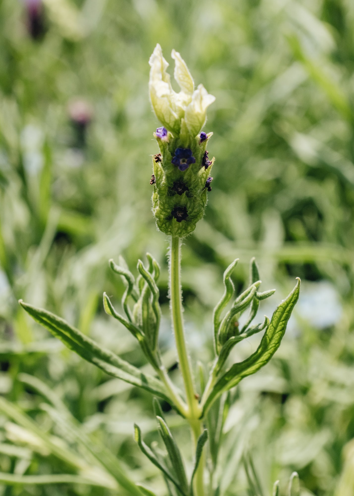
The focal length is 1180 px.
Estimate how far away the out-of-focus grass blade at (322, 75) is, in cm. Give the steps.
Opposite edges: (288, 35), (352, 117)
Real span ≈ 4.0 cm
Span in pixels = √((352 - 288)² + (117 - 35)²) = 104 px
Distance = focal length × real span / span in pixels = 1180 × 4.0 / 104 = 45.4 cm
